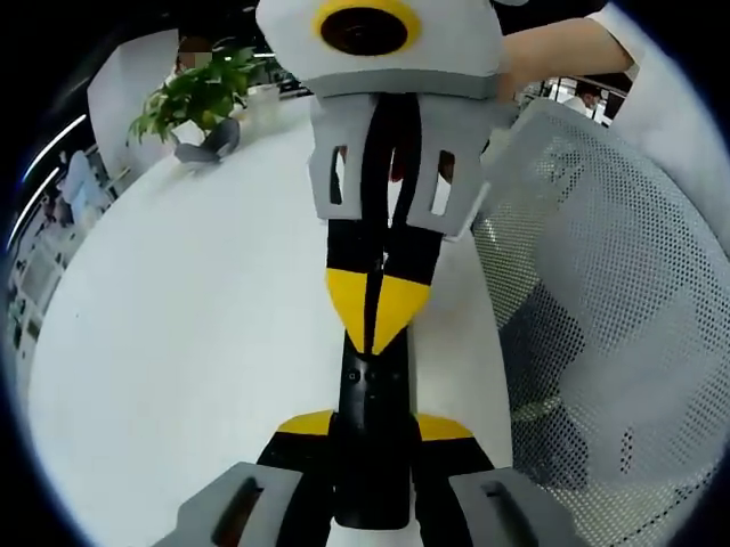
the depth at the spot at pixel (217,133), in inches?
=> 14.9 in
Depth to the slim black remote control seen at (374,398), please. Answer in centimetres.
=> 12.0 cm
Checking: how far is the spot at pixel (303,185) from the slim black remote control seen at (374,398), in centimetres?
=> 27.1 cm
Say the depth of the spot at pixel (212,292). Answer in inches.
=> 7.1 in
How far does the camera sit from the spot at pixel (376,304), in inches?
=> 4.6 in
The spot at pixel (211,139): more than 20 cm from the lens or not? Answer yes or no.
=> yes
